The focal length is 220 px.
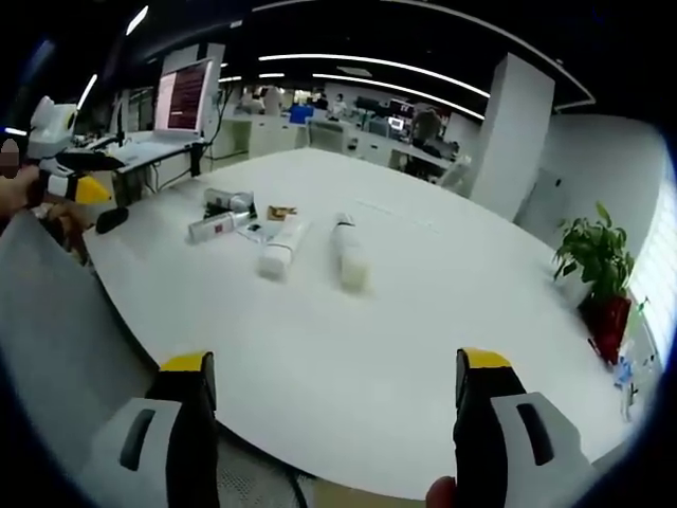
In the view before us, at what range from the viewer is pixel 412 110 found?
4.169 m

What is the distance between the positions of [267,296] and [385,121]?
13.957 feet

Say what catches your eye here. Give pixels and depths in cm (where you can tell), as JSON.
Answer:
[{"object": "potted plant", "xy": [592, 254]}, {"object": "tubes", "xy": [280, 247], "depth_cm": 33.1}]

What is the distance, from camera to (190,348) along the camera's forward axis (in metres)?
0.200

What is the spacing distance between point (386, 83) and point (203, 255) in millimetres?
6590

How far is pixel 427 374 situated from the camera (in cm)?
23.1

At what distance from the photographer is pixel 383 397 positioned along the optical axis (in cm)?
20.3

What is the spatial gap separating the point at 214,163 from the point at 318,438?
3.837 meters

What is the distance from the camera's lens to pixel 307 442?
152mm

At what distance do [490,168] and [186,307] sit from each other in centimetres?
302.7

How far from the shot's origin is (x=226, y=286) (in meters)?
0.288

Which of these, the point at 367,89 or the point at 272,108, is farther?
the point at 367,89

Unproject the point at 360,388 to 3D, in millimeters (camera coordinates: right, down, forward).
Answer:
(27, 143, 209)

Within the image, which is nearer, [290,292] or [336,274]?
[290,292]

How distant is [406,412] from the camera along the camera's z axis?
0.189 m

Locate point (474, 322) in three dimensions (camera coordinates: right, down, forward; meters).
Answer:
(0.236, 0.113, 0.313)

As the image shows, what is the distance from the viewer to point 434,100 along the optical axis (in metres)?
4.504

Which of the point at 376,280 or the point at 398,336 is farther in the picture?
the point at 376,280
